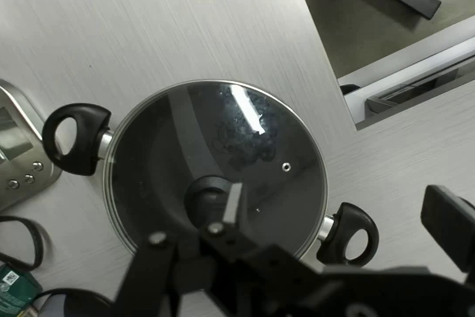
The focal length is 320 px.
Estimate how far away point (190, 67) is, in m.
0.419
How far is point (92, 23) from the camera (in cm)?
40.7
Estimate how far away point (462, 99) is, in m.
0.435
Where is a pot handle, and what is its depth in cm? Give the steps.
Location: (75, 162)
Edge pixels: (62, 169), (83, 103)
Size in the image = √((83 − 62)² + (169 − 103)²) = 69 px
Actual size ≈ 7.9 cm
Distance = focal length × actual size / size in the image = 320 × 7.9 / 69 = 36.6 cm
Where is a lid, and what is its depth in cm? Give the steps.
Location: (212, 129)
Edge pixels: (106, 163), (324, 170)
Size in the image = √((324 − 106)² + (170 − 163)²) = 218 px
Actual size ≈ 23.6 cm
Distance = focal length × actual size / size in the image = 320 × 23.6 / 218 = 34.6 cm
